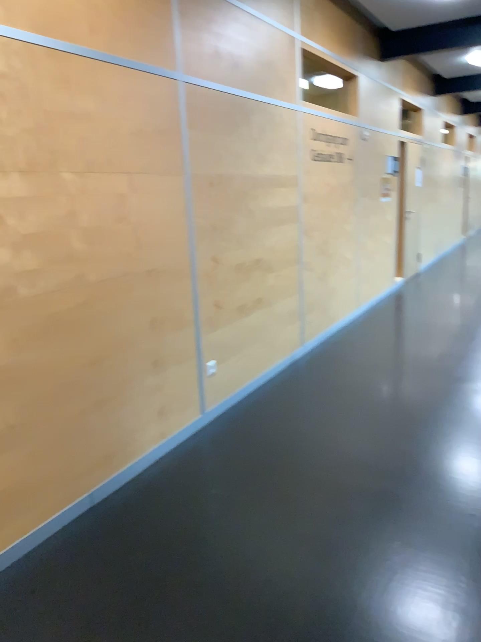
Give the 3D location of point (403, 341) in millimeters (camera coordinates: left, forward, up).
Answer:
(-1497, 4875, -247)

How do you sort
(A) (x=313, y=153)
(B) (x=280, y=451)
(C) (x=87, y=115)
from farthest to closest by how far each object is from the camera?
(A) (x=313, y=153)
(B) (x=280, y=451)
(C) (x=87, y=115)

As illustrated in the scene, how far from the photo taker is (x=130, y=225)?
8.96ft

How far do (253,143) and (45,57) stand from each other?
1.93m

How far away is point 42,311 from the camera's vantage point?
7.45 feet

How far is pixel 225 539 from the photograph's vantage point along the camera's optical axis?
224 centimetres

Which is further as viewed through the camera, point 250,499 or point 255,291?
point 255,291

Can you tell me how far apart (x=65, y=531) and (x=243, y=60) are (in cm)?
314

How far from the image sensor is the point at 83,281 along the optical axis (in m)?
2.47

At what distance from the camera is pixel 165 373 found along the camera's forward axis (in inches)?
122

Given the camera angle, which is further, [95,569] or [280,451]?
[280,451]

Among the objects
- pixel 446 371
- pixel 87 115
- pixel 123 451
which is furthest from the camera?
pixel 446 371

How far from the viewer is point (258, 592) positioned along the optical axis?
1938mm

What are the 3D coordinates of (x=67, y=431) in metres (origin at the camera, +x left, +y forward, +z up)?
(0.79, 2.44, -0.54)

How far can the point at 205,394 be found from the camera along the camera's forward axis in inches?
138

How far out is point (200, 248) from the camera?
3.34 m

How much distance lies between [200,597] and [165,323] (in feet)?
5.00

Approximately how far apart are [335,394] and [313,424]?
1.75 ft

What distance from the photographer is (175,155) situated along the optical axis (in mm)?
3043

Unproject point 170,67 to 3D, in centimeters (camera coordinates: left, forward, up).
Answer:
(38, 295, 136)

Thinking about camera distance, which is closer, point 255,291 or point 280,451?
point 280,451

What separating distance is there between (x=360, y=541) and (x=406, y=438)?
3.25 ft

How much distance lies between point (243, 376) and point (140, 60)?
221 centimetres
